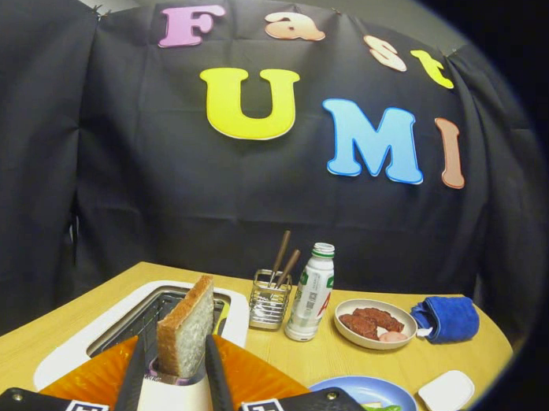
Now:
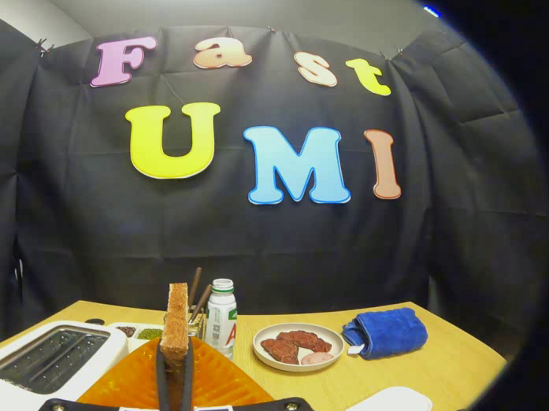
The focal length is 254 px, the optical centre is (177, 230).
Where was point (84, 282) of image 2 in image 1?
[149, 242]
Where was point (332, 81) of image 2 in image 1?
[402, 66]
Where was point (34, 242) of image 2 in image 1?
[95, 198]
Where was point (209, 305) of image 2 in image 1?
[309, 270]
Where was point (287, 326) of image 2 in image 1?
[363, 302]
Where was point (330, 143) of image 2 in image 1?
[405, 124]
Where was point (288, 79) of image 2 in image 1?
[361, 58]
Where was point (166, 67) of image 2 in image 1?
[238, 34]
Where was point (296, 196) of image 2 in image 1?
[373, 171]
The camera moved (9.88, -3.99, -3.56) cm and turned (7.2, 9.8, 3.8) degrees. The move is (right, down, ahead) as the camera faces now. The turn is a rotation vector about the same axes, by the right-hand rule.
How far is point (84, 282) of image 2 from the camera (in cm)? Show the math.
In image 1: (149, 242)
Lens distortion: too large to triangulate
Depth ≈ 80.1 cm
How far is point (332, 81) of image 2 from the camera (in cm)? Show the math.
In image 1: (402, 66)
Lens distortion: too large to triangulate
Depth ≈ 68.9 cm
